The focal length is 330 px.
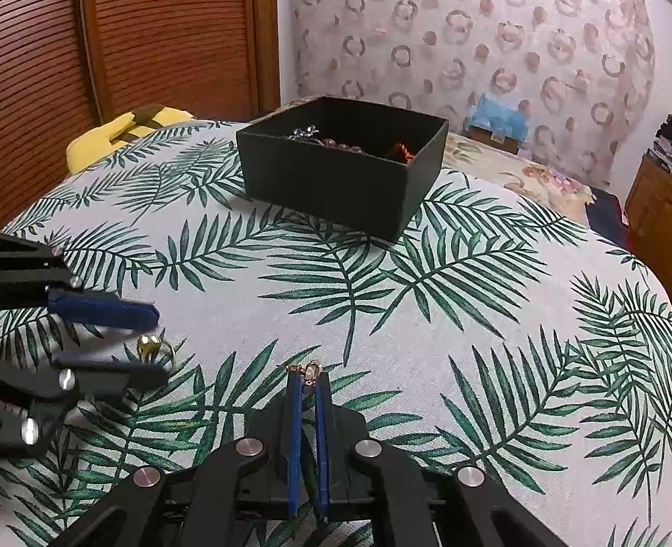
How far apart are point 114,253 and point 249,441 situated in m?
0.201

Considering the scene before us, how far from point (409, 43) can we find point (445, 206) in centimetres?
197.5

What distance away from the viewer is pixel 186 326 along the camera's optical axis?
6.29 inches

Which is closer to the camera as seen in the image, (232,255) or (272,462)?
(272,462)

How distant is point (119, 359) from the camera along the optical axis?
5.58 inches

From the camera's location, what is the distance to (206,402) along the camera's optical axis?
13.0cm

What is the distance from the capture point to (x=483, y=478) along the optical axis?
6.3 centimetres

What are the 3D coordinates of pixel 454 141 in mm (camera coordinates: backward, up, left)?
(-1186, 534, -479)

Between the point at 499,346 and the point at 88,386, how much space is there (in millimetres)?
196

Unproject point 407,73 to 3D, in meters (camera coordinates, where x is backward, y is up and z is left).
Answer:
(-1.765, 1.261, -0.471)

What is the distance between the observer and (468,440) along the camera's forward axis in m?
0.121

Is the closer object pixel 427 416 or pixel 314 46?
pixel 427 416

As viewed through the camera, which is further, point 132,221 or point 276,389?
point 132,221

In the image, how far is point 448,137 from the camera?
1.200 metres

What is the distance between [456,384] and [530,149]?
82.30 inches

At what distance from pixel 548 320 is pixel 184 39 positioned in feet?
4.047

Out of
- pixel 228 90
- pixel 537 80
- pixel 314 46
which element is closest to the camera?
pixel 228 90

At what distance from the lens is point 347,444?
0.081 m

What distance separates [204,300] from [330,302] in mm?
71

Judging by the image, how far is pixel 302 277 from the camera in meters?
0.189

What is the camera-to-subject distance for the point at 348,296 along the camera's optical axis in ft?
0.587

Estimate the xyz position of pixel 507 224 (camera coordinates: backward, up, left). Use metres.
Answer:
(-0.242, 0.042, -0.141)

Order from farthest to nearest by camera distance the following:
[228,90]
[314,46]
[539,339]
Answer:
[314,46] → [228,90] → [539,339]
